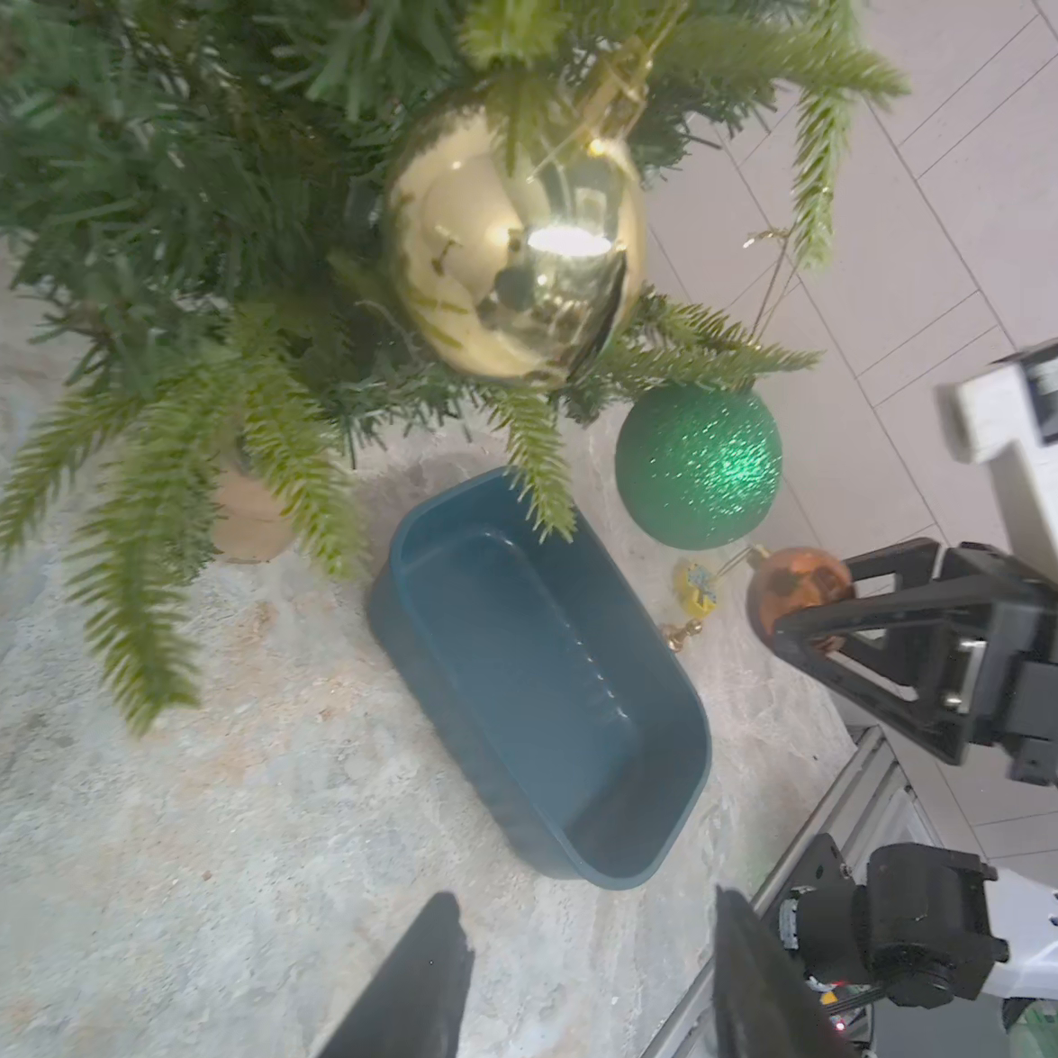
> Suppose a robot labels objects in order along a horizontal pass, and the glittery green ornament seen at (697, 444) gets a later label than the pale gold ornament seen at (517, 249). Did it start at the left or right?
1) right 2) left
2
> If I tell someone to run a cable straight from the camera to one object, which needs less cable, the pale gold ornament seen at (517, 249) or the glittery green ornament seen at (697, 444)?
1) the pale gold ornament 2) the glittery green ornament
1
> Sweeping a vertical line from the image's left edge toward its right, would it reach the glittery green ornament seen at (697, 444) before the pale gold ornament seen at (517, 249)?
1) no 2) yes
1
> Would the pale gold ornament seen at (517, 249) need a longer hook than the glittery green ornament seen at (697, 444) to pull it in to the camera?
1) yes 2) no
2
